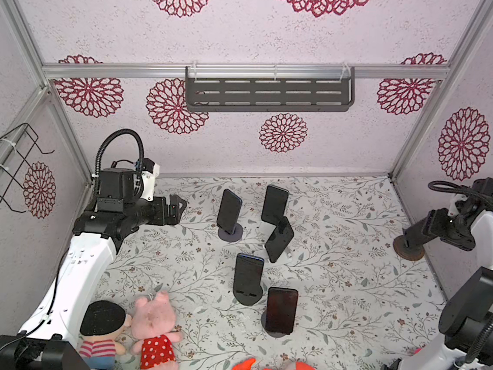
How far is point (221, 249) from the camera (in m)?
1.030
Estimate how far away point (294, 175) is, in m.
1.258
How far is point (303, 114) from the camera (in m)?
1.098
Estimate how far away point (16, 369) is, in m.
0.404
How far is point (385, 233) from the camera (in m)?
1.076
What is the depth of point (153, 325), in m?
0.803
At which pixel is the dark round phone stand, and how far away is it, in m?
(277, 334), 0.846 m
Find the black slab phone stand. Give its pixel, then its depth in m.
(246, 290), 0.889 m
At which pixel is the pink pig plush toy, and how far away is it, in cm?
(153, 316), 81.7 cm
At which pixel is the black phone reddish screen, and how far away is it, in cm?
(281, 307), 78.8 cm
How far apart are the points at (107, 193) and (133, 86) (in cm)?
53.0
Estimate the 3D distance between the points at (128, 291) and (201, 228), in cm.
30.2
